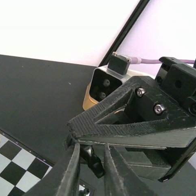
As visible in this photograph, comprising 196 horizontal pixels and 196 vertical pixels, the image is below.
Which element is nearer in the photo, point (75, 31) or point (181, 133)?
point (181, 133)

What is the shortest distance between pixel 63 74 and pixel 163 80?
1.805ft

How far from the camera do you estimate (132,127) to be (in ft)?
0.332

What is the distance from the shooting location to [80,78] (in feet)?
2.286

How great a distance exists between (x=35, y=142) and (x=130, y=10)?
2.440ft

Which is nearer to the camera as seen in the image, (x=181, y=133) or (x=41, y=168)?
(x=181, y=133)

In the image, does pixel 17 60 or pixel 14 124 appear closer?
pixel 14 124

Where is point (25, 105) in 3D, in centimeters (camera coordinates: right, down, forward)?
(-19.1, 2.0, 41.5)

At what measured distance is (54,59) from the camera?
0.709m

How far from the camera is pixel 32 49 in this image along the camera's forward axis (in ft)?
1.994

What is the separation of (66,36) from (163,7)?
1.501 feet

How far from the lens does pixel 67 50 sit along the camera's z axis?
719 mm

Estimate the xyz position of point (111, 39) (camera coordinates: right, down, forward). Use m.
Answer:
(0.072, -0.310, 0.856)

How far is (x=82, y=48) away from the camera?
0.767 meters

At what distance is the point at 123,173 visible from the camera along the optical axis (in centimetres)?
6.0

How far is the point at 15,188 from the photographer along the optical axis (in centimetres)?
25.1

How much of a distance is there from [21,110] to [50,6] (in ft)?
1.226

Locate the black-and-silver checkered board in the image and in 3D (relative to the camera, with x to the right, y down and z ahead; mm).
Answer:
(5,161), at (-163, 112, 272)
